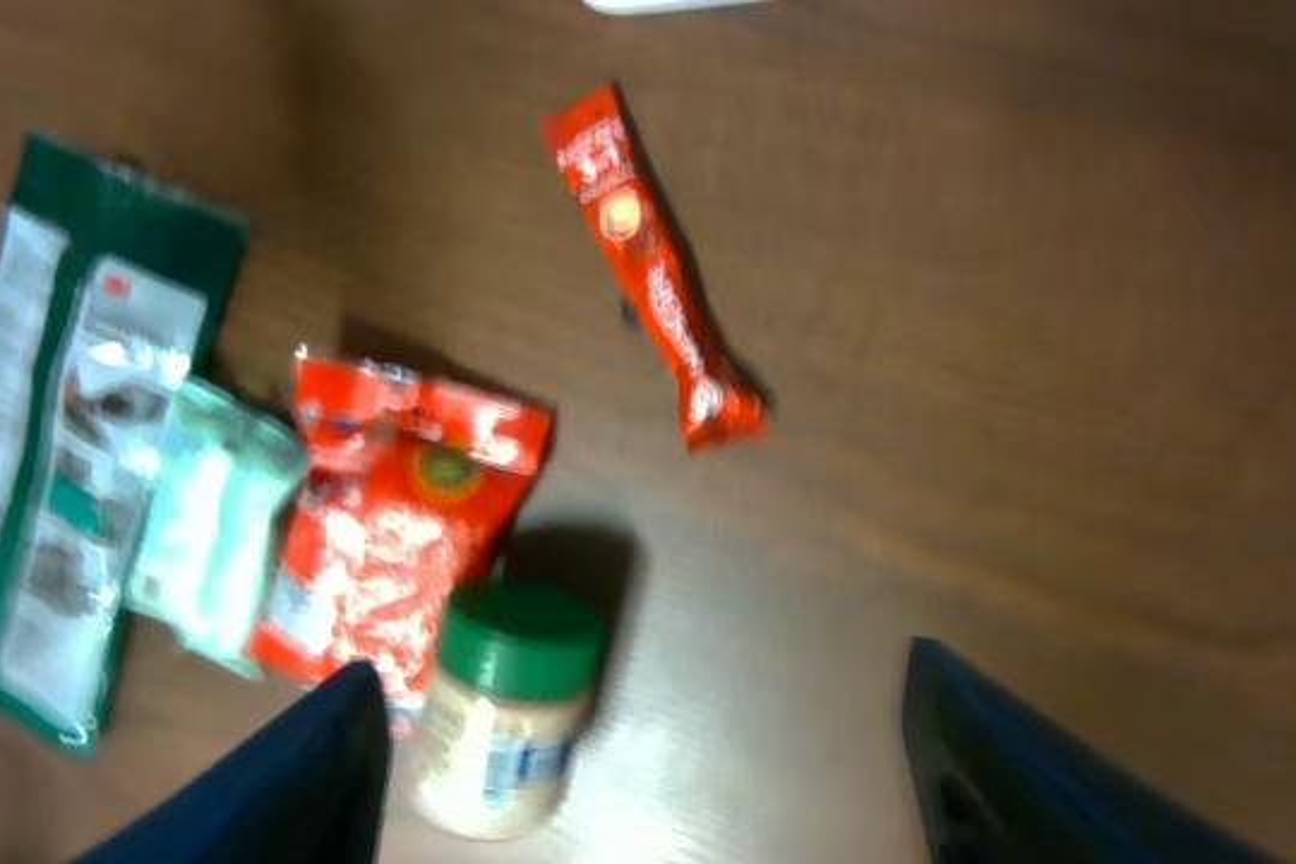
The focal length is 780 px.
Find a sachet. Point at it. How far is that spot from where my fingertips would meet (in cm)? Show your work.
Where the fingertips would meet: at (624, 714), depth ≈ 9.5 cm
Sachet: at (654, 265), depth ≈ 31.3 cm
Ahead = object depth - fingertip depth = 31.3 - 9.5 = 21.8 cm
Right of the fingertips ≈ 1.1 cm
Down from the fingertips ≈ -10.0 cm
Total distance = √(ahead² + right² + down²) = √(21.8² + 1.1² + (-10.0)²) = 24.0 cm
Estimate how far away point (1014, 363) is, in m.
0.30
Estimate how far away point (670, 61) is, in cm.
31.6
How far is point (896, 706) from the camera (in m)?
0.32
